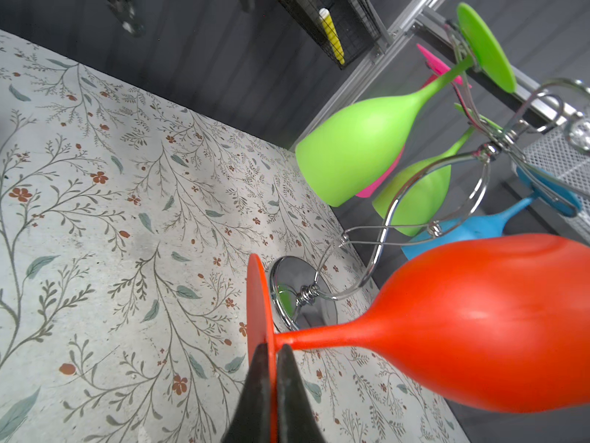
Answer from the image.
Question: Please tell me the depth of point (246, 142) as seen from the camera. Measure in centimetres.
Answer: ~62.3 centimetres

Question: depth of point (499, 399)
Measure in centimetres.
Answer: ~11.2 centimetres

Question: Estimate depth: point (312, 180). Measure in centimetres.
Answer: ~26.2 centimetres

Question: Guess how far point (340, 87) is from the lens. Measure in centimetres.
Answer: ~75.2 centimetres

